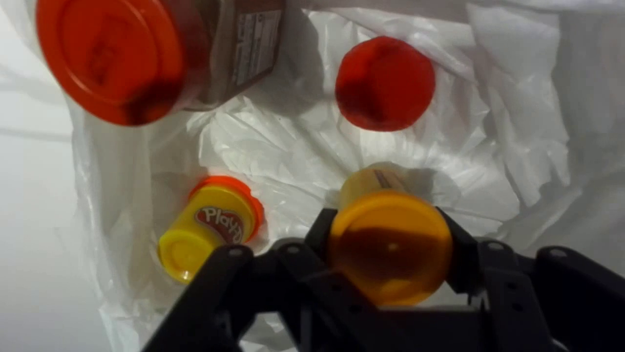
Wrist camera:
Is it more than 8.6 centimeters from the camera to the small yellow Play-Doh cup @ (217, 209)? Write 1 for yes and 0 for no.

1

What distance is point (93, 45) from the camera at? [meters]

Roughly 0.095 meters.

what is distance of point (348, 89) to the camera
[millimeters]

It's 158 millimeters away.

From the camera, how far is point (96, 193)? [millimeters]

The depth is 164 millimeters.

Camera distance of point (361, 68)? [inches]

Close to 6.1 inches.

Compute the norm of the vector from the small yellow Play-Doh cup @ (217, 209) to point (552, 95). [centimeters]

I'd say 17.8 centimeters.

